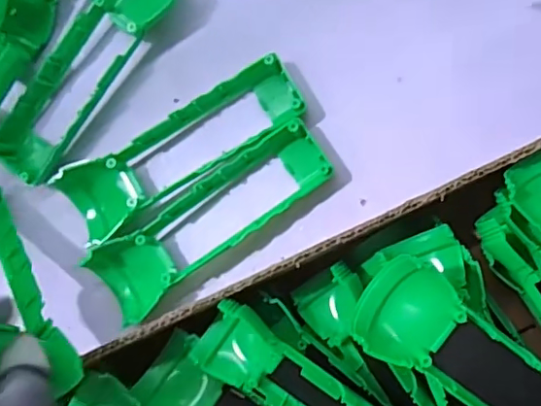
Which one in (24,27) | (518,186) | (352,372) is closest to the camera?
(518,186)

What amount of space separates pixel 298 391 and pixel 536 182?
0.187 meters

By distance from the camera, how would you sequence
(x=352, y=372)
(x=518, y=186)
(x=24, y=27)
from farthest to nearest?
(x=24, y=27) > (x=352, y=372) > (x=518, y=186)

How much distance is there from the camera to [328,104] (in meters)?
0.344

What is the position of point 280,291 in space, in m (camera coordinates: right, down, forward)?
(0.007, 0.058, 0.358)

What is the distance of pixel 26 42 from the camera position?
38.2 centimetres

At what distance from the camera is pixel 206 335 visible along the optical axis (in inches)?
13.45

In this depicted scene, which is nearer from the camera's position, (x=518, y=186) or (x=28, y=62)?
(x=518, y=186)

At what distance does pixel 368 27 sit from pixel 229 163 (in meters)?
0.120

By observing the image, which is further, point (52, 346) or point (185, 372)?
point (185, 372)

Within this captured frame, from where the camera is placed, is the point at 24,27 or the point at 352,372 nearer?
the point at 352,372

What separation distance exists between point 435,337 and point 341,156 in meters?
0.124

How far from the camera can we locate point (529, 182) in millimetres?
290

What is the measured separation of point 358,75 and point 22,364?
24.4 centimetres

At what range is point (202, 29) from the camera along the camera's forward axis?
1.193 ft

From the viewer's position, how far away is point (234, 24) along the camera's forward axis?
356 mm

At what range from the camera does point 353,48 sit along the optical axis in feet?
1.118

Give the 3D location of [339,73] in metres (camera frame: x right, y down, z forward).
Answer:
(0.044, -0.081, 0.342)

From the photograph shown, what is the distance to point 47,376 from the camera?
28.1 cm

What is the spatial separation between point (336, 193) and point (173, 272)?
0.372ft

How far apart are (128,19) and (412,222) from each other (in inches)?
8.80

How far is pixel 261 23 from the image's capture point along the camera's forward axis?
13.86 inches

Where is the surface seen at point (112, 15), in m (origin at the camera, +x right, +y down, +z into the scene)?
(-0.100, -0.120, 0.365)
